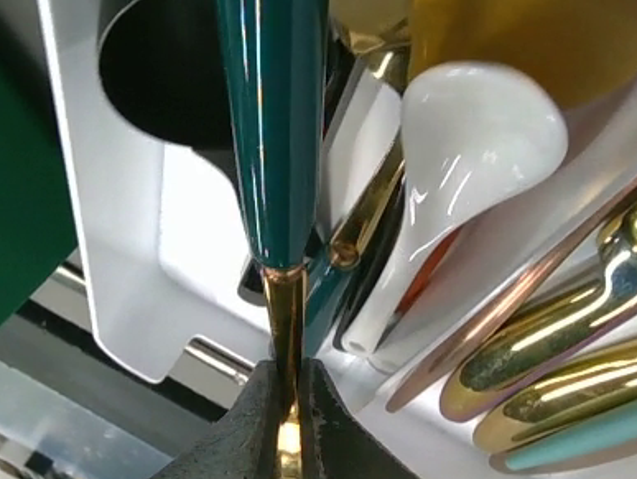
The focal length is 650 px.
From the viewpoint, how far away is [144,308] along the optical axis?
216 mm

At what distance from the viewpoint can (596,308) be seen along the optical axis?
0.444ft

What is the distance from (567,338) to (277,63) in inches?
3.94

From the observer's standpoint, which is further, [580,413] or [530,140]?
[580,413]

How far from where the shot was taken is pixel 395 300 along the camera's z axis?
156 millimetres

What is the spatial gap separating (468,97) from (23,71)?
132 millimetres

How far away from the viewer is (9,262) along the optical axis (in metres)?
0.17

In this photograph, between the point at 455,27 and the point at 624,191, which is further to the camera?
the point at 624,191

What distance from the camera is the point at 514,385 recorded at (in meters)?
0.17

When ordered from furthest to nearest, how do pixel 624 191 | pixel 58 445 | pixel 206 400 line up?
pixel 58 445, pixel 206 400, pixel 624 191

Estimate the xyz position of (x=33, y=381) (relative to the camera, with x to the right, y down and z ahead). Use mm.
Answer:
(-213, 106, 472)

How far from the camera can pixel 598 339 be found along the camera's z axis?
15.2 centimetres

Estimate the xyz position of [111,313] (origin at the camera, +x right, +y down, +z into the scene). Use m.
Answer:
(-0.065, 0.023, 0.199)

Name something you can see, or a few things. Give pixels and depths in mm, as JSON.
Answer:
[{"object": "white spoon", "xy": [474, 145], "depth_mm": 97}, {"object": "teal-handled utensil", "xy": [274, 63], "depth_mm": 82}]

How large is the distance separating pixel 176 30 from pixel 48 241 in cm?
9.7

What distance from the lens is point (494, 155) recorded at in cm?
9.6

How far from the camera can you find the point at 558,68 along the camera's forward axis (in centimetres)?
8.0

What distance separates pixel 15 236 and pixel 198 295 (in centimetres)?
7.5
